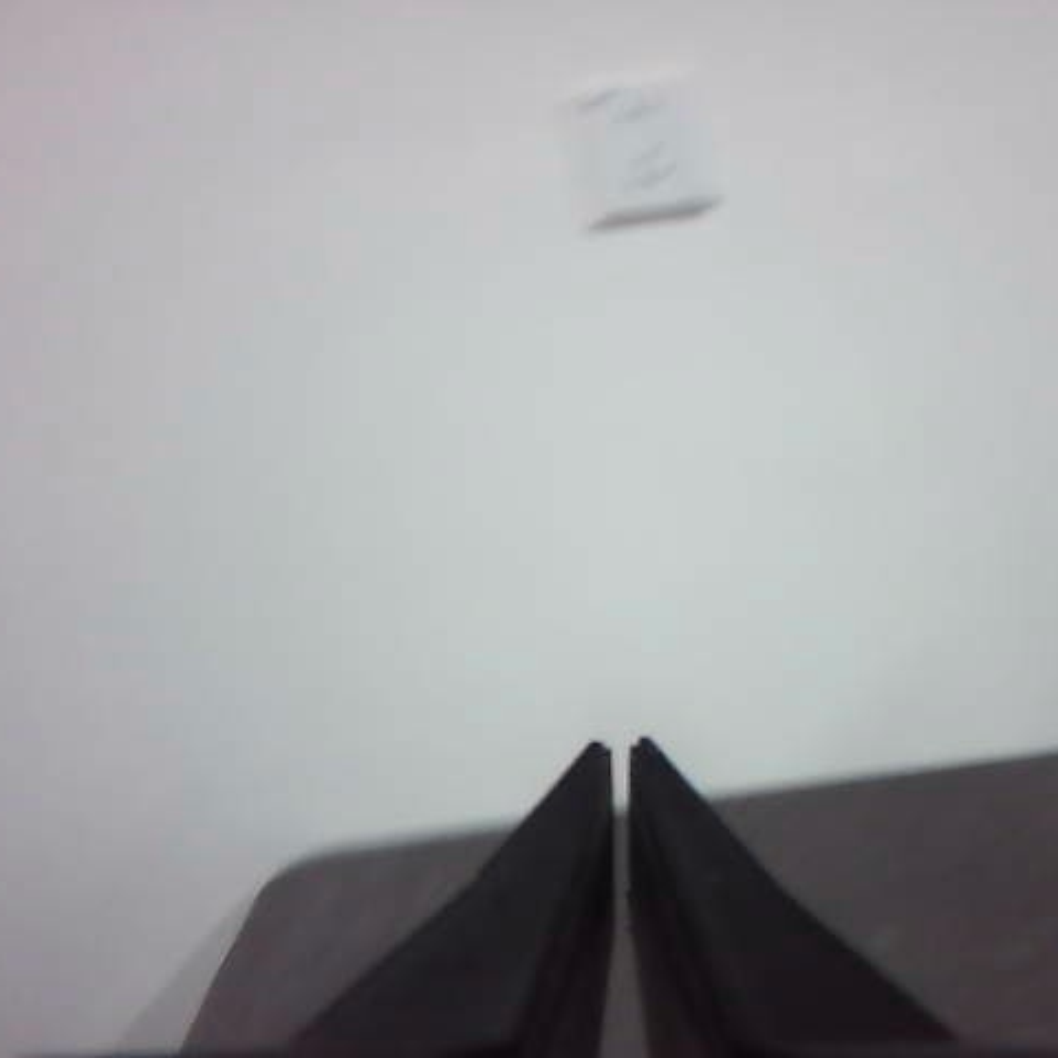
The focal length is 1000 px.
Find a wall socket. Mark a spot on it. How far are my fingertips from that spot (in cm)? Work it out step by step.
Where the fingertips would meet: pixel (630, 770), depth: about 12.3 cm
Wall socket: pixel (646, 148), depth: about 72.1 cm
Ahead = object depth - fingertip depth = 72.1 - 12.3 = 59.8 cm
Right of the fingertips: about 1.6 cm
Down from the fingertips: about -30.4 cm
Total distance = sqrt(ahead^2 + right^2 + down^2) = sqrt(59.8^2 + 1.6^2 + (-30.4)^2) = 67.1 cm
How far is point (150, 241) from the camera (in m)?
0.691
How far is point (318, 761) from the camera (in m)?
0.768
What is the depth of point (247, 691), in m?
0.753
